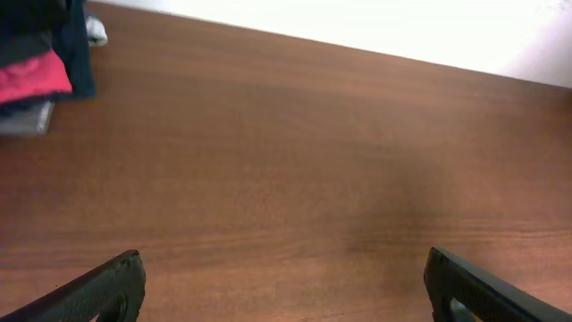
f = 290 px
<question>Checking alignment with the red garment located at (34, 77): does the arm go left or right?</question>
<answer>In the photo, the red garment is found to the left of the gripper.</answer>
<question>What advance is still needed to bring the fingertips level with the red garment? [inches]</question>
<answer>For the fingertips to be even with the red garment, the arm must advance 9.2 in.</answer>
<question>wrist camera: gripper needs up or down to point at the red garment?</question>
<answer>As shown by the wrist cam, the gripper reaches the red garment in aim by moving up.</answer>
